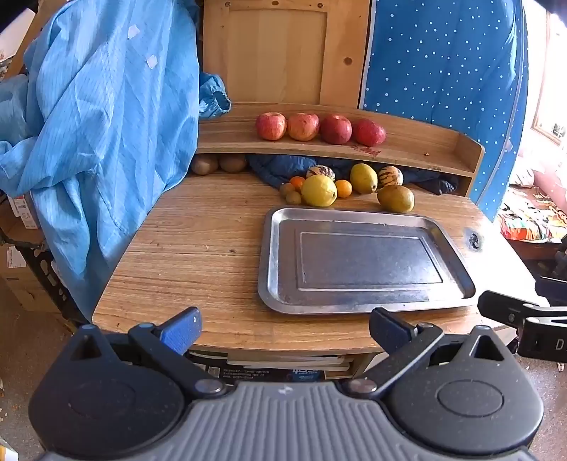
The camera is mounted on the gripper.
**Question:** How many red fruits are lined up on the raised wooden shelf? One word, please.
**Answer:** Four

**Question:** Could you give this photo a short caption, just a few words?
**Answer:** Fruit and metal tray on wooden table

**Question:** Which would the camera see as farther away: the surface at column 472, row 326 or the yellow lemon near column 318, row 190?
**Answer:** the yellow lemon near column 318, row 190

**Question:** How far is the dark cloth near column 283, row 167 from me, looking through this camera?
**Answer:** 0.483 m

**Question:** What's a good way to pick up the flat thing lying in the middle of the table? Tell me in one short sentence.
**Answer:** Grip it firmly by its raised rim and keep it level as you lift.

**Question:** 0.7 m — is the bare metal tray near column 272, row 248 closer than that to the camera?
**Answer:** yes

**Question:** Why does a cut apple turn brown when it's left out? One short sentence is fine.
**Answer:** Enzymes in the apple react with oxygen in the air and form brown pigments.

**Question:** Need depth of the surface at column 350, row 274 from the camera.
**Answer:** 0.330 m

